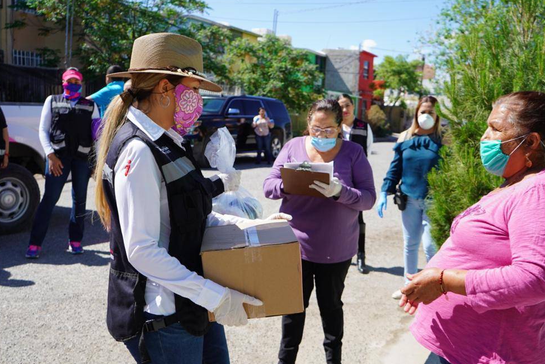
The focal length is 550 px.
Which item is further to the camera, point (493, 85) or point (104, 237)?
point (104, 237)

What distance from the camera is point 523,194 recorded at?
1914 mm

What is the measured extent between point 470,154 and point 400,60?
51937 mm

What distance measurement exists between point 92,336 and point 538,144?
361 cm

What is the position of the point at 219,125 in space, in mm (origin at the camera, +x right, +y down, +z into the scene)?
(-1495, -1574, 15407)

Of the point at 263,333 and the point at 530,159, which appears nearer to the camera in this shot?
the point at 530,159

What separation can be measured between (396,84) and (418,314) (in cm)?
5305

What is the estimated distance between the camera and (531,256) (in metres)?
1.79

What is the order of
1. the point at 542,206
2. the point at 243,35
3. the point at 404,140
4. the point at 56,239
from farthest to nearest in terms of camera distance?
the point at 243,35 → the point at 56,239 → the point at 404,140 → the point at 542,206

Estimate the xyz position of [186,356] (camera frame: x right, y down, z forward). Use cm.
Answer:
(-33, 67, 211)

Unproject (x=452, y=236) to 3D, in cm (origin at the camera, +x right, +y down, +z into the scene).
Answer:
(73, 22, 222)

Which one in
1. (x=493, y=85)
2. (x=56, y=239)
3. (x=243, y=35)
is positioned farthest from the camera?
(x=243, y=35)

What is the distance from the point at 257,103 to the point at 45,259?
11632 mm

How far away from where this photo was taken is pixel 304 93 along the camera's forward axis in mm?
29807

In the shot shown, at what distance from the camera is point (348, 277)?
632cm

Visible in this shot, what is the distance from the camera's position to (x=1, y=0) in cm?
2025

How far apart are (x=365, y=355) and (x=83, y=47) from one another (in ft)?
63.1

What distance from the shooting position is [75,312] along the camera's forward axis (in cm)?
482

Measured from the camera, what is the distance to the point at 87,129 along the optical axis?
21.0 feet

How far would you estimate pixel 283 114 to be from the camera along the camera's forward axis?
18385 mm

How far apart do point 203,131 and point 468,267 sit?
1303cm

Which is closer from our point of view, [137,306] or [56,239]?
[137,306]

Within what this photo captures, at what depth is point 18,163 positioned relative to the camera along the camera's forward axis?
8089 millimetres
